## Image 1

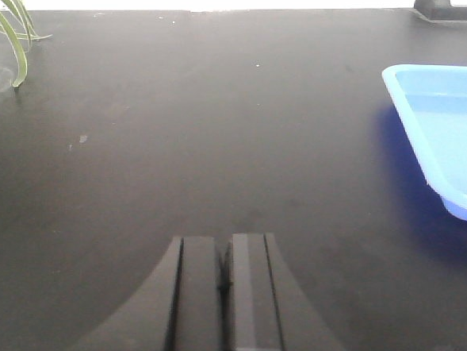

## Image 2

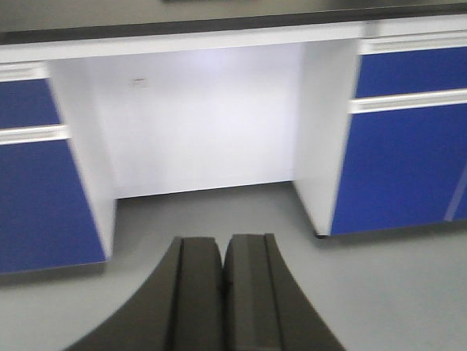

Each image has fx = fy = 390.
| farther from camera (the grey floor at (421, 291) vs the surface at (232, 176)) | the surface at (232, 176) |
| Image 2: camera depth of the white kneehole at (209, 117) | 129.3 centimeters |
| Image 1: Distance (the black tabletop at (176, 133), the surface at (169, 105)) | 6.3 centimeters |
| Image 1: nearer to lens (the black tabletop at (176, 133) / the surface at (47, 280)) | the surface at (47, 280) |
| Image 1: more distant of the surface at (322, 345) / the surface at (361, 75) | the surface at (361, 75) |
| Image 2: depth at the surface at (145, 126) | 127.1 centimeters |
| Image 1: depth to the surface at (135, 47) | 62.2 centimeters |
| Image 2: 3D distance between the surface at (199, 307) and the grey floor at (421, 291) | 121.2 centimeters |
